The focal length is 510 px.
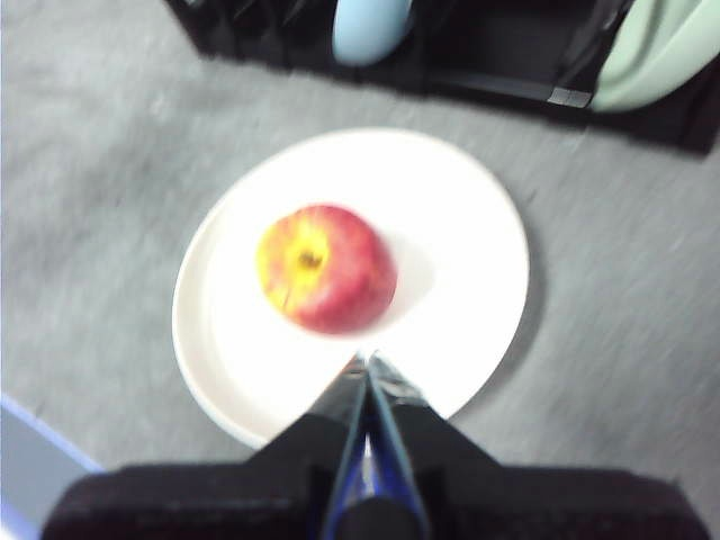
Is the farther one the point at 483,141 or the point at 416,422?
the point at 483,141

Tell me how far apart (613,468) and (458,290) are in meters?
0.111

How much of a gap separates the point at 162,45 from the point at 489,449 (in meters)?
0.445

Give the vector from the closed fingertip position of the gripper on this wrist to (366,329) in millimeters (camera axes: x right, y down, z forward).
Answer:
(-1, 8, 151)

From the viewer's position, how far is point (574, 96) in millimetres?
305

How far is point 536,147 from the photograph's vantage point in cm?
32.1

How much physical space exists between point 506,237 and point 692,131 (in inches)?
4.75

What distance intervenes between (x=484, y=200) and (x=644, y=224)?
87 millimetres

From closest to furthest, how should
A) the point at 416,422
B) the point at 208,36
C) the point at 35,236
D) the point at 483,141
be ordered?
the point at 416,422, the point at 483,141, the point at 35,236, the point at 208,36

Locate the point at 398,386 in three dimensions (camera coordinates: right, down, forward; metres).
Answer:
(0.006, 0.026, 0.110)

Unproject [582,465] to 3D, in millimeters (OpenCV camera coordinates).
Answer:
(97, 90, 232)

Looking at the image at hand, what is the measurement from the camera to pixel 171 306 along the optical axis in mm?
329

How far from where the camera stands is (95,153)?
1.373ft

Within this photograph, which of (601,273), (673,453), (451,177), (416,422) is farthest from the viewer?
(451,177)

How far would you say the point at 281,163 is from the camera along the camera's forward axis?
33.1 cm

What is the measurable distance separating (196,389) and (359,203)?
148 mm

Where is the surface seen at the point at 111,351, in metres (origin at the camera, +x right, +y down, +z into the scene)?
(-0.163, 0.053, 0.323)

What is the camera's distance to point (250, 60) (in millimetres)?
421

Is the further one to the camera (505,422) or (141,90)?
(141,90)

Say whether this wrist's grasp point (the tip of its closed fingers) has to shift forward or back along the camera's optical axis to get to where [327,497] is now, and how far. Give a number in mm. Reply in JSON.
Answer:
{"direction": "back", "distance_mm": 61}

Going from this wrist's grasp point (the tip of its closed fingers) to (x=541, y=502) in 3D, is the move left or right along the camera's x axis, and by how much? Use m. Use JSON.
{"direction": "right", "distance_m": 0.018}

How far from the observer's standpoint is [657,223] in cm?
27.8

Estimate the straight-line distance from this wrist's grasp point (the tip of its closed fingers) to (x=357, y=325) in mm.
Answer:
118

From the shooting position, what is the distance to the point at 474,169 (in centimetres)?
29.2

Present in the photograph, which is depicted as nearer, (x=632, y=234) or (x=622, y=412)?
(x=622, y=412)

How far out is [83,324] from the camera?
338mm

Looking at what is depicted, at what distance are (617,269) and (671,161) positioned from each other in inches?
3.09
